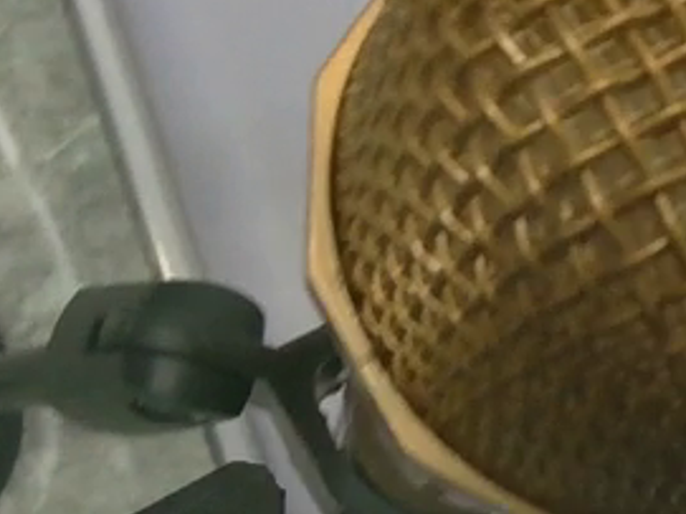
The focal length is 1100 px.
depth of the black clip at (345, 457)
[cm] 16.9
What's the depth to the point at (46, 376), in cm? 19.4
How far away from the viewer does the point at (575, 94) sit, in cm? 6.1
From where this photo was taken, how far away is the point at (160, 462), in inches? 18.5
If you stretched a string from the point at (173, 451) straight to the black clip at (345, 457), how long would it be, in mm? 318
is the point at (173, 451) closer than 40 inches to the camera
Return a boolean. true
